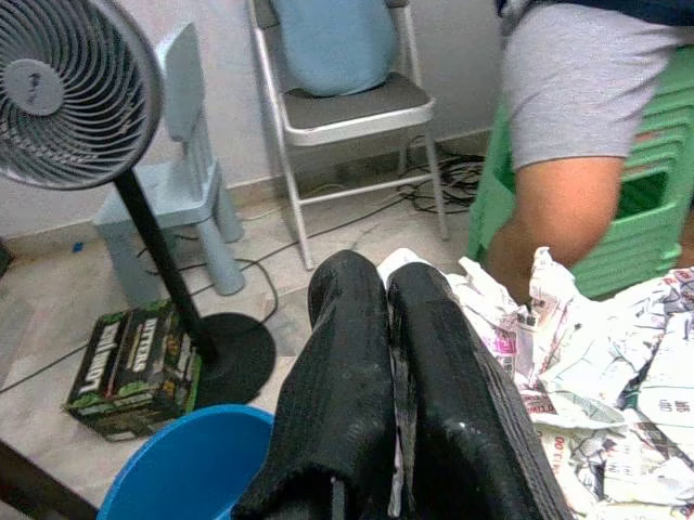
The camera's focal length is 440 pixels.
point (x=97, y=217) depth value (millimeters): 1052
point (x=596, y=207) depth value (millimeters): 547
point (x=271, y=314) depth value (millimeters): 1104
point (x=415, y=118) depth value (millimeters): 1023
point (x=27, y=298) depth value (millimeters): 1262
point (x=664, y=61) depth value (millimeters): 577
